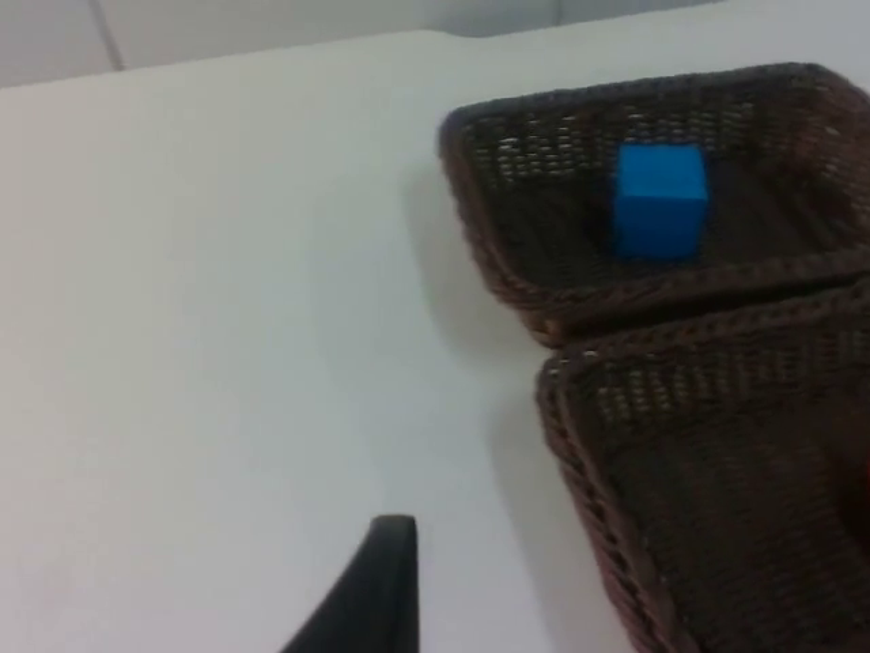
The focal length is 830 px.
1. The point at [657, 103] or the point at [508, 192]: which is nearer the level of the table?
the point at [508, 192]
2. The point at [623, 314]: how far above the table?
5.5 cm
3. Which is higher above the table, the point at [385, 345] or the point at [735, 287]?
the point at [735, 287]
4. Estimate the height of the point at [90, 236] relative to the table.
0.0 cm
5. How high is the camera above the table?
39.1 cm
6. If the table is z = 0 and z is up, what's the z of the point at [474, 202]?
6.9 cm
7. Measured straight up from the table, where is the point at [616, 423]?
2.0 cm
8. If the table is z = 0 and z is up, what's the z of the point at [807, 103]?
5.2 cm
